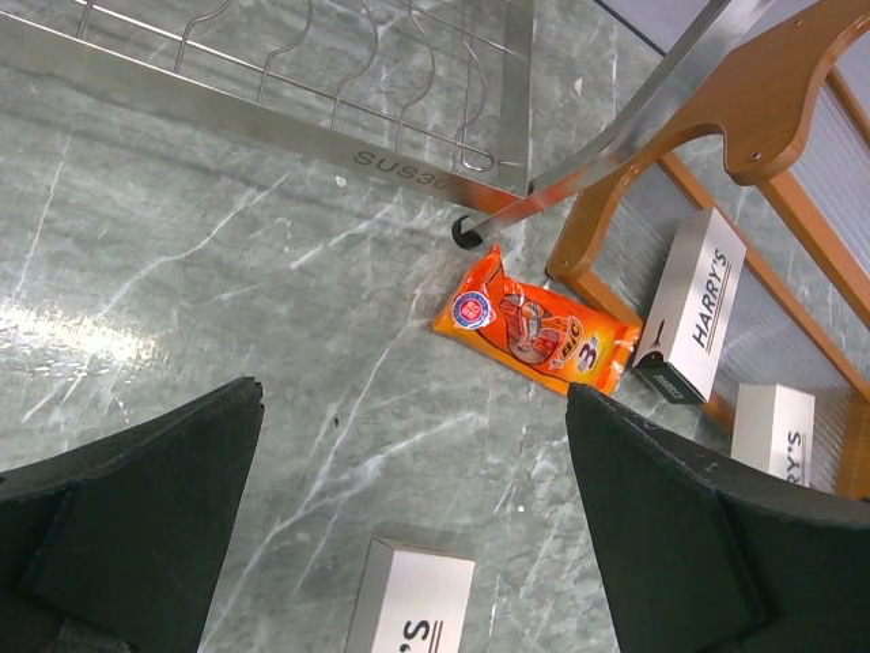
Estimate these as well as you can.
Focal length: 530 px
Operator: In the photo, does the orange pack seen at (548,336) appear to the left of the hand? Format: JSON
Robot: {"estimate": false}
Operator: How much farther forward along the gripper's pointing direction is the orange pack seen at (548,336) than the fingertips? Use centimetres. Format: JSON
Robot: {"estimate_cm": 15.4}
